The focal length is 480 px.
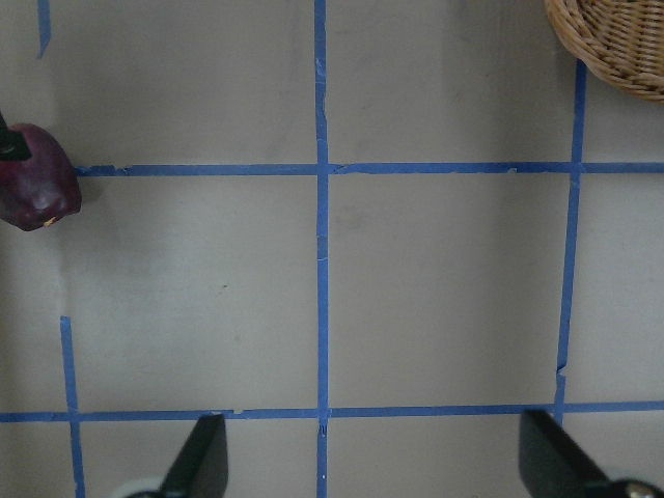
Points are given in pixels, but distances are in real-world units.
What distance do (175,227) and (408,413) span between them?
0.287 metres

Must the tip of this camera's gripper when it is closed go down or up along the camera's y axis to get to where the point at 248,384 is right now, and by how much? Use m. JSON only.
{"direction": "down", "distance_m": 0.072}

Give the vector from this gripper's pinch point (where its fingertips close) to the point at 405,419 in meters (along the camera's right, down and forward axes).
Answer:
(0.059, 0.110, 0.317)

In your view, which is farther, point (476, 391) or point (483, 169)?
point (476, 391)

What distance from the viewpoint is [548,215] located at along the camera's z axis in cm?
45.2

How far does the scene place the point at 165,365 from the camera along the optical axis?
1.518 feet

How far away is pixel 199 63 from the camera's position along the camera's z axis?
423mm

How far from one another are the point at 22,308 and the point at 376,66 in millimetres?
396

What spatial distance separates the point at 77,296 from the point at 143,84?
0.204m

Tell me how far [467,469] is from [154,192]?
16.10 inches

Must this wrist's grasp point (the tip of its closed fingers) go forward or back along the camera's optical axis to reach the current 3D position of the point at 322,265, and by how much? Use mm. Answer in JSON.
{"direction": "forward", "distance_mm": 293}

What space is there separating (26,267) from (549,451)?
469mm

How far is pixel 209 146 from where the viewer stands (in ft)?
1.424

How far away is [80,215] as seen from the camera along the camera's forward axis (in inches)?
17.32

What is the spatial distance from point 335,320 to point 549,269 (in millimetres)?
210

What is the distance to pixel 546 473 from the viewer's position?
4.97 inches

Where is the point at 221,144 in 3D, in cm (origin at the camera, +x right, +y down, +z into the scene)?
(-10.1, -9.6, 43.4)

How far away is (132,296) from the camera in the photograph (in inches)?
17.78

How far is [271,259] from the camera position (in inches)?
17.74

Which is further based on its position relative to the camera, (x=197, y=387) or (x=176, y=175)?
(x=197, y=387)

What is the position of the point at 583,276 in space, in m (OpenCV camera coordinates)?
(0.240, 0.025, 0.461)

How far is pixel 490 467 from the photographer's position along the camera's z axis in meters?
0.487

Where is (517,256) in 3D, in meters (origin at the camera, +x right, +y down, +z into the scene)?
(0.175, 0.006, 0.457)

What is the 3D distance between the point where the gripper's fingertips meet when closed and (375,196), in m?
0.305
